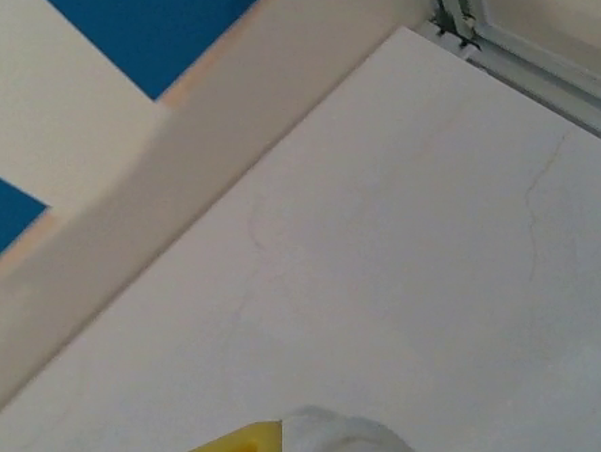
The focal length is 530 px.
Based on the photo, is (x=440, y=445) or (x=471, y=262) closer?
(x=440, y=445)

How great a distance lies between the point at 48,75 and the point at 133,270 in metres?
0.212

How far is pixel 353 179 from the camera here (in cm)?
46.6

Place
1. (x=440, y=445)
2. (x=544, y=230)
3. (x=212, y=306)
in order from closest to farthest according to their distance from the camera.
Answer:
(x=440, y=445) → (x=544, y=230) → (x=212, y=306)

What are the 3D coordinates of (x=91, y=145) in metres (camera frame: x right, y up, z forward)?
(-0.167, 0.063, 0.422)

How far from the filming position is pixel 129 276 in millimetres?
523

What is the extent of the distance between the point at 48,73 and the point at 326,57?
240 mm

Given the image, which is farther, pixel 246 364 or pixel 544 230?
pixel 246 364

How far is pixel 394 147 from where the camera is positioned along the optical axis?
46.2cm

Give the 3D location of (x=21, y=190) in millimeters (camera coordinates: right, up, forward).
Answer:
(-219, 28, 410)

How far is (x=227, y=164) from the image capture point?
1.667 feet

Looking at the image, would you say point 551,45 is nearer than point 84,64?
No

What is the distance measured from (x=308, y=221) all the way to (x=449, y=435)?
0.683 feet

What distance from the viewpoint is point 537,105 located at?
420 millimetres

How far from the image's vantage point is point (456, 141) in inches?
17.24

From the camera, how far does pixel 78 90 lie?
391 millimetres

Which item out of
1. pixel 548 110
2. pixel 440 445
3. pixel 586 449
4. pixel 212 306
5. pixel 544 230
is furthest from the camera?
pixel 212 306

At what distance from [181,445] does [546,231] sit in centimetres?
32.2

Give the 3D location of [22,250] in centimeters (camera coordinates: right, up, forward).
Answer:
(-23.6, -2.1, 44.1)

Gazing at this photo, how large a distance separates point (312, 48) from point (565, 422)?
0.354 meters

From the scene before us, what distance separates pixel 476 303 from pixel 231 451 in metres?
0.322

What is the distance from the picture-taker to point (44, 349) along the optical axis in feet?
1.696

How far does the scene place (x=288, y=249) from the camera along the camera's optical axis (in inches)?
18.21
